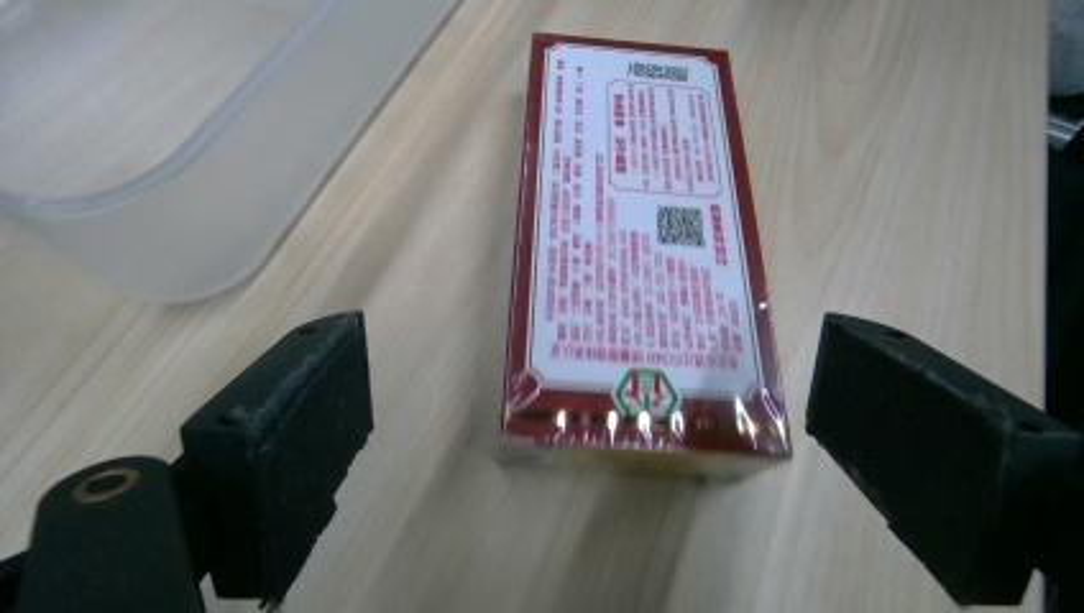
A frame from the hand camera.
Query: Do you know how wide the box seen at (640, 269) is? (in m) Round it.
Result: Approximately 0.06 m.
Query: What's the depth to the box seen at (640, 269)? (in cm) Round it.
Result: Approximately 13 cm.
